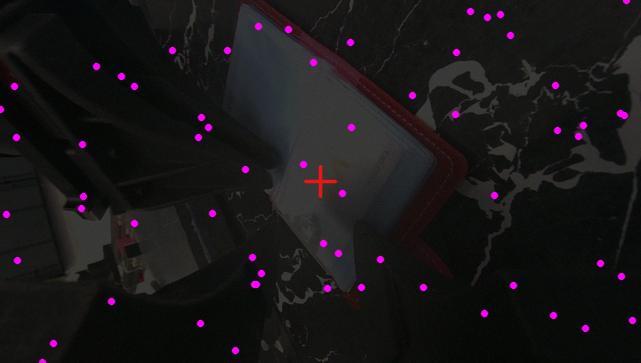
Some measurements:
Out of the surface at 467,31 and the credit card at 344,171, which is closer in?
surface at 467,31
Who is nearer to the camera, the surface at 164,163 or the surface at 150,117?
surface at 150,117
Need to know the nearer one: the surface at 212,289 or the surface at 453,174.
surface at 212,289
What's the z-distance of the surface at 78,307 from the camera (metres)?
0.034
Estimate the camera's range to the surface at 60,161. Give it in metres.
0.152
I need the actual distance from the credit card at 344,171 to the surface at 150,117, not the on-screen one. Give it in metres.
0.090
